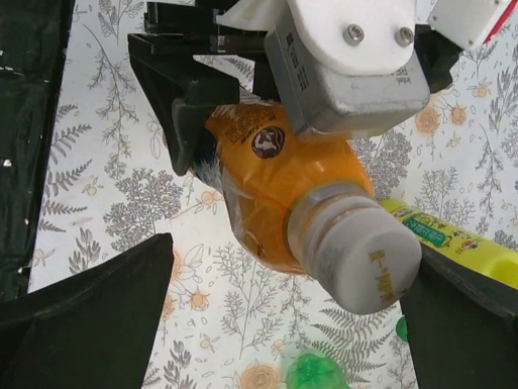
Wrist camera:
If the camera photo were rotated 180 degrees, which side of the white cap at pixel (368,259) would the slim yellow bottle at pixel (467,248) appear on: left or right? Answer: left
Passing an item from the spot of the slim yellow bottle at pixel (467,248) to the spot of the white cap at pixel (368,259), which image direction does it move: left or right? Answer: left
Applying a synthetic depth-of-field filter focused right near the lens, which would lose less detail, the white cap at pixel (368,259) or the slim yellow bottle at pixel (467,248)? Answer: the white cap
